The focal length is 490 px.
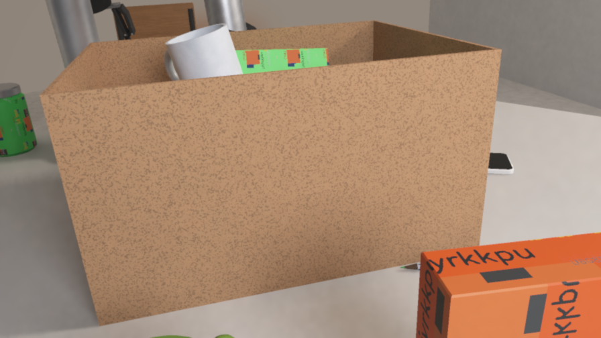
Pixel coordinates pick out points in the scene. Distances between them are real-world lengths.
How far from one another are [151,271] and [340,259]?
0.18 metres

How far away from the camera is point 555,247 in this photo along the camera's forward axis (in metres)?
0.23

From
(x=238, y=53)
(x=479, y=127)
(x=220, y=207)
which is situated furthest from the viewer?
(x=238, y=53)

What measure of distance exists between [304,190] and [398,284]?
0.14m

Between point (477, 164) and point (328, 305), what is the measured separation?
208 mm

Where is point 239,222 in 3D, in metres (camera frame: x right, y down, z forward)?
(-0.057, 0.049, 0.451)

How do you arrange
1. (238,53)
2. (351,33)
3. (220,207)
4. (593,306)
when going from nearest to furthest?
(593,306) → (220,207) → (238,53) → (351,33)

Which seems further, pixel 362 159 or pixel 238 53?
pixel 238 53

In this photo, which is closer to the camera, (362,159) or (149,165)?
(149,165)

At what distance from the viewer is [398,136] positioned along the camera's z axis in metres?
0.46

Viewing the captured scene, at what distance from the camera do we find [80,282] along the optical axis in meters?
0.52

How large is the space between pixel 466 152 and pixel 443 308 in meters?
0.31

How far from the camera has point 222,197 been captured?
17.20 inches

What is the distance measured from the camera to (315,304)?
1.532 ft

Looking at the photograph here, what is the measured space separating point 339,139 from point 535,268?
0.25 metres

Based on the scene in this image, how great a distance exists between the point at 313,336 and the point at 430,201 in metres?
0.18

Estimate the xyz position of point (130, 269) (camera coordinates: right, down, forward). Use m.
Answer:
(-0.154, 0.091, 0.439)

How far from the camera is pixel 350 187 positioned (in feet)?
1.53

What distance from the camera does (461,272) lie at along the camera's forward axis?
0.22 meters

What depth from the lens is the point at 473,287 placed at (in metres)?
0.21

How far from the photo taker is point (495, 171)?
72.3cm

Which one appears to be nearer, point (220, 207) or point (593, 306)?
point (593, 306)

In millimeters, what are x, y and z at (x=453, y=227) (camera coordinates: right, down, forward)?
(164, 62, 520)
